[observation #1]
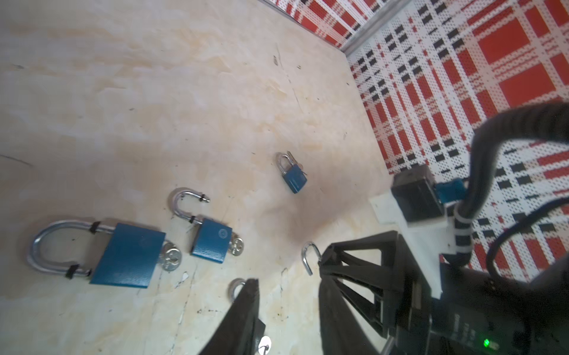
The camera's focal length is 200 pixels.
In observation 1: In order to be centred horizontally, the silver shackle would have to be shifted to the right.
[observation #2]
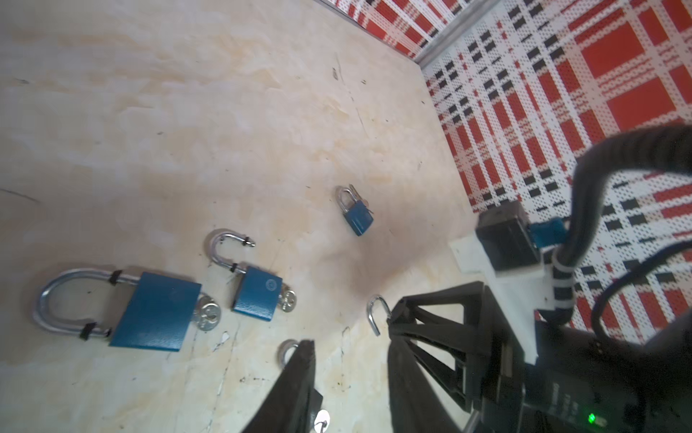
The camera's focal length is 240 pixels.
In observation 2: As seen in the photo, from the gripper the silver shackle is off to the left.
